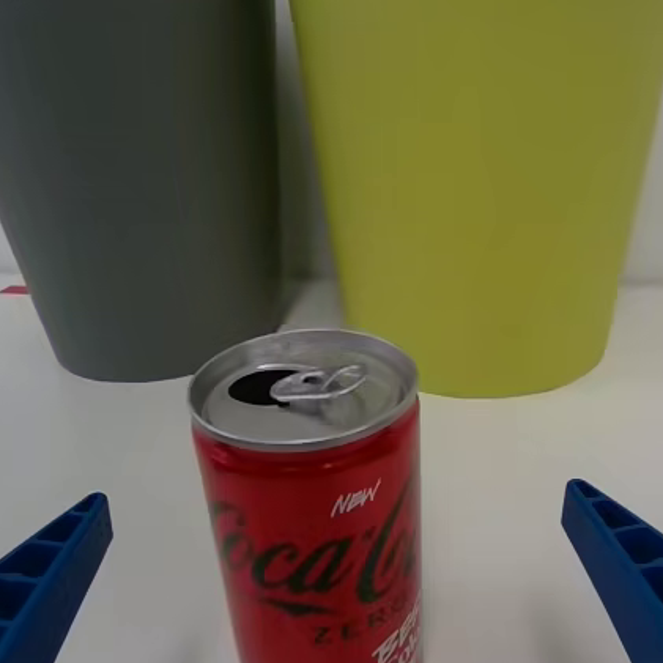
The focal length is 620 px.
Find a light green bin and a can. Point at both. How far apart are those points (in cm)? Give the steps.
Light green bin: at (498, 137), depth: about 25.9 cm
Can: at (311, 547), depth: about 12.4 cm
Difference across the image: about 14.4 cm
Depth difference = 25.9 - 12.4 = 13.5 cm
Straight-line distance = sqrt(difference across the image^2 + depth difference^2) = sqrt(14.4^2 + 13.5^2) = 19.7 cm
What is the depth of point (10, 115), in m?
0.296
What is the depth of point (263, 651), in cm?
14.4
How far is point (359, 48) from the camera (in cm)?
26.0
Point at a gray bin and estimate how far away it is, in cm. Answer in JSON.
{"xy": [137, 137], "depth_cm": 30.5}
